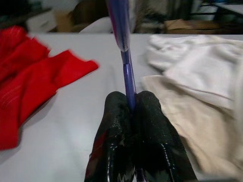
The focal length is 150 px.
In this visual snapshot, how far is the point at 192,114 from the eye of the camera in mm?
218

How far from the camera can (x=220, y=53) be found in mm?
307

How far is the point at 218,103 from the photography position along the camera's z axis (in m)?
0.213

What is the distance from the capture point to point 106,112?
75 millimetres

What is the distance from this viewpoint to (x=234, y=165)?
0.164 meters

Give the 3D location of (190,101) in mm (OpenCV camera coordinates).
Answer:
(105, 19, 234)

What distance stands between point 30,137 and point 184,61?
28.8 centimetres

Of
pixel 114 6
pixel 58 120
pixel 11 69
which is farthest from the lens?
pixel 11 69

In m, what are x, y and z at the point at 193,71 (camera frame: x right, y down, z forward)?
(0.127, -0.031, 0.271)

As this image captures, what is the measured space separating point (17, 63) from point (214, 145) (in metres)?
0.368

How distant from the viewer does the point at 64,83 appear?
0.996ft

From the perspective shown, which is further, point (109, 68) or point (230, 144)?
point (109, 68)

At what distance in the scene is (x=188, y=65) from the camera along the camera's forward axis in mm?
289

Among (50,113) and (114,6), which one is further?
(50,113)

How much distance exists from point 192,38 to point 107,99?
1.409ft

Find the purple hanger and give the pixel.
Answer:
(128,77)

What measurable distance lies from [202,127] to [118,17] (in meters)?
0.191

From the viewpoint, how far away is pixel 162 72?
13.52 inches
